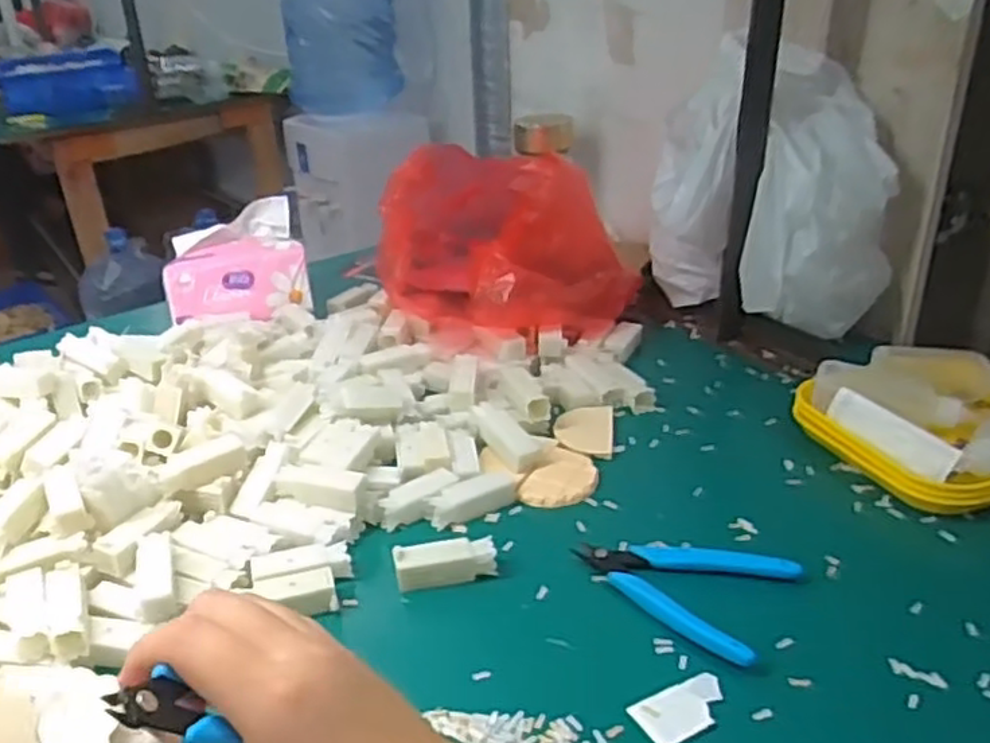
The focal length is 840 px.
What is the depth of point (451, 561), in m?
0.505
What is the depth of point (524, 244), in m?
0.723
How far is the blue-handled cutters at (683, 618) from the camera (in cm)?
48.5
